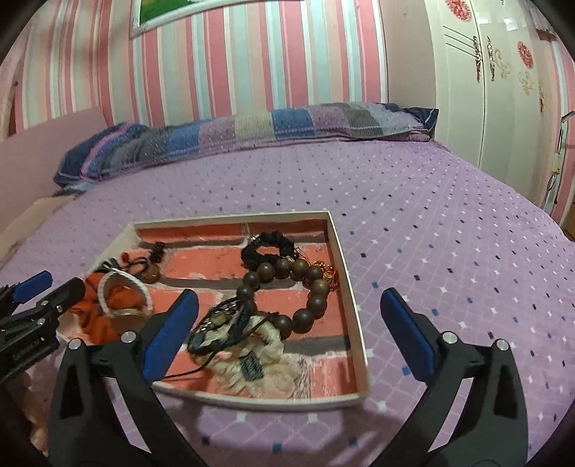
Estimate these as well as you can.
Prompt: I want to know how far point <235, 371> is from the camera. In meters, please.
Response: Close to 0.140 meters.

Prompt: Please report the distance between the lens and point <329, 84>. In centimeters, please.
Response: 127.4 centimeters or so.

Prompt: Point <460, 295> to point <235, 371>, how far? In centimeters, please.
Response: The distance is about 24.0 centimeters.

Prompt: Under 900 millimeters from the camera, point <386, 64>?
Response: No.

